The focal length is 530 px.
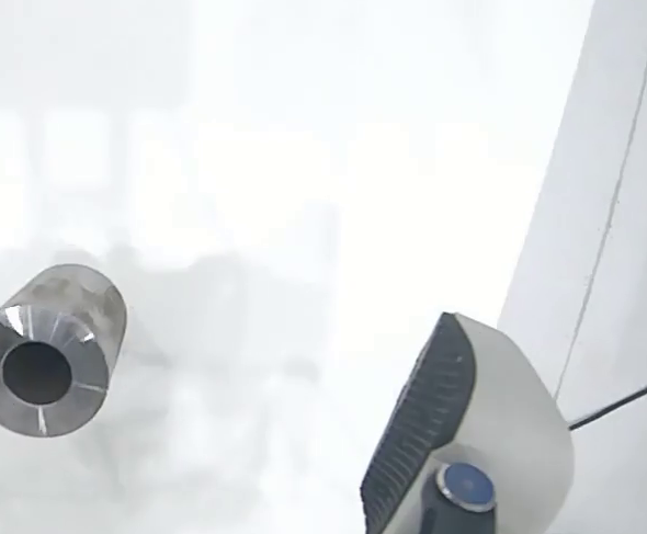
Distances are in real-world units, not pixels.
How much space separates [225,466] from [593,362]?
2.641 feet

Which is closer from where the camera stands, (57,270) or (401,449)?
(401,449)

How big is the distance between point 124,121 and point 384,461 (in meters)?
0.120

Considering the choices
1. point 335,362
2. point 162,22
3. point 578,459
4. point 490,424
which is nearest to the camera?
point 490,424

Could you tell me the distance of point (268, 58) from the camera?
162 millimetres

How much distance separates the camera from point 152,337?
0.575ft

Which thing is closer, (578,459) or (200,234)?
(200,234)

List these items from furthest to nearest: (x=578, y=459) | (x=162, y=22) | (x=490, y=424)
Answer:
(x=578, y=459)
(x=162, y=22)
(x=490, y=424)

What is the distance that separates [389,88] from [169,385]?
0.121m

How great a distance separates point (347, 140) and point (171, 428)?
11.6 centimetres

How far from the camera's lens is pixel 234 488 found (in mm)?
197

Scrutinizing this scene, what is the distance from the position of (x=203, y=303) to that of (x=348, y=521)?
10.5 centimetres

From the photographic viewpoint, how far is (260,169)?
16.9 cm

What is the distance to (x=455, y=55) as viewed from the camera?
17.5 centimetres

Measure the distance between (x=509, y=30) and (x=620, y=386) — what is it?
0.852 metres

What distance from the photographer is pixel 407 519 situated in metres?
0.081

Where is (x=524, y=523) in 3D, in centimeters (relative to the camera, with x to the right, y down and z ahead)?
(3.1, 4.0, 8.9)

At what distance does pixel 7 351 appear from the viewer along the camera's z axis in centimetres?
11.9

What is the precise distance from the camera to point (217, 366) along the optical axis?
183mm

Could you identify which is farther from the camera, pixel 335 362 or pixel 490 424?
pixel 335 362

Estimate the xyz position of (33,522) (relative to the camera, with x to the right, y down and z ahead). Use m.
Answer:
(-0.110, 0.101, 0.183)

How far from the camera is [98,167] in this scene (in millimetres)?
157

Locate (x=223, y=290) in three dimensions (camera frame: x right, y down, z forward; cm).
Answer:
(-3.3, 0.9, 17.6)
